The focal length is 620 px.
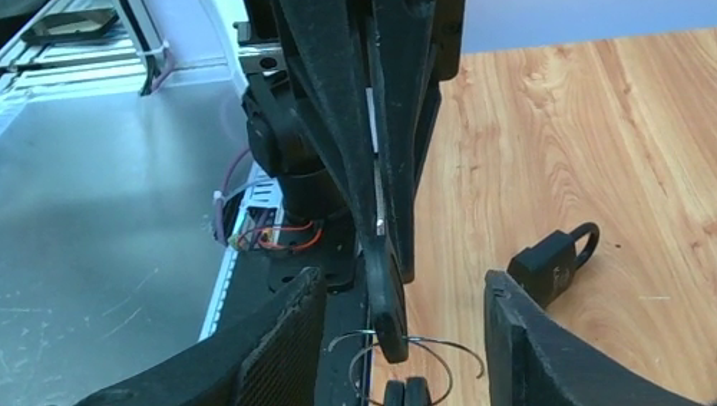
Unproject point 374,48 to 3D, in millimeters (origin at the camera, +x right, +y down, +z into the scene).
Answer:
(5, -42, 169)

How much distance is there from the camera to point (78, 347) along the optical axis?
0.512 metres

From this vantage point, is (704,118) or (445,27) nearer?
(445,27)

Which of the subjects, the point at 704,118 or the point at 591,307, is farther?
the point at 704,118

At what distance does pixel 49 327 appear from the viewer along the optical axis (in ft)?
1.752

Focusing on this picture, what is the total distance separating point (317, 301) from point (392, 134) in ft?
0.177

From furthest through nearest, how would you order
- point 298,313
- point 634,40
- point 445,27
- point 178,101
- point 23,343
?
point 178,101 → point 634,40 → point 23,343 → point 445,27 → point 298,313

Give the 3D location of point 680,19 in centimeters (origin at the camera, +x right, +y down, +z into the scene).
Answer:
(39.6, -22.7, 71.7)

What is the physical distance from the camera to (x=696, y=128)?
562 mm

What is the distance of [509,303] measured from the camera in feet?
0.383

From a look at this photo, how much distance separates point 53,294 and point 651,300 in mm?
494

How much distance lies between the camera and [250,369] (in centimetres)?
9.1

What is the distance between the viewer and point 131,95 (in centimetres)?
80.7

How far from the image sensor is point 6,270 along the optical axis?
59.9 cm

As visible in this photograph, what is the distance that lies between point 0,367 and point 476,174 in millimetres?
424

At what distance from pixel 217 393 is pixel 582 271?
1.427ft

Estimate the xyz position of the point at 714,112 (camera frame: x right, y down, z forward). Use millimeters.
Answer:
(353, -90, 573)

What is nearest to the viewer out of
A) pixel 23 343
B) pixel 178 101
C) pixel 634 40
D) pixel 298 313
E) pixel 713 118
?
pixel 298 313

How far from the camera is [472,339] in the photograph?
0.445 metres

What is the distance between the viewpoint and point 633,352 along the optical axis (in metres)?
0.409

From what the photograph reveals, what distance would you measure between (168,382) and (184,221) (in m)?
0.538

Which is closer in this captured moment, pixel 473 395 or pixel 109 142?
pixel 473 395

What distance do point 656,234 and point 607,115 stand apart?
170mm
